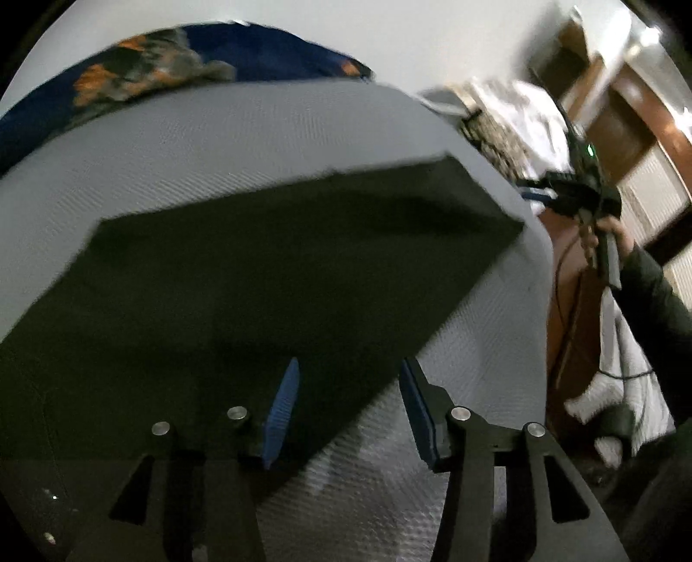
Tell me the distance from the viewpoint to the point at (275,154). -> About 27.5cm.
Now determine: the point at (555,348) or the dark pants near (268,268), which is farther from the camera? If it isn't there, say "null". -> The point at (555,348).
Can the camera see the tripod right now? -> No.
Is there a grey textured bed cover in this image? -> Yes.
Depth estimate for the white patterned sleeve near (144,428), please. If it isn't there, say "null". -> null
